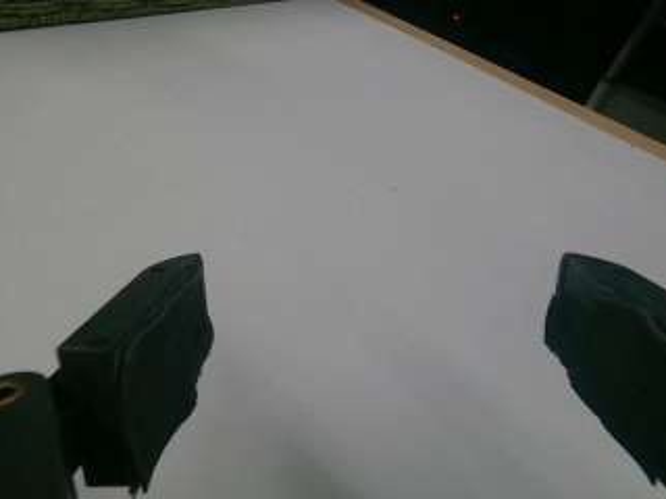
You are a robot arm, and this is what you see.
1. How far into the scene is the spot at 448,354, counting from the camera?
Somewhere near 17.4 cm.
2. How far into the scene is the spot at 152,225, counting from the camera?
Somewhere near 19.1 cm.
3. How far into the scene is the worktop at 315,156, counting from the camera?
Somewhere near 25.5 cm.
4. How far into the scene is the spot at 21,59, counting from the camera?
Somewhere near 26.8 cm.
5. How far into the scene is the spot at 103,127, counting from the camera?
Somewhere near 23.5 cm.
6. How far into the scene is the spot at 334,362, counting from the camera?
Somewhere near 16.2 cm.
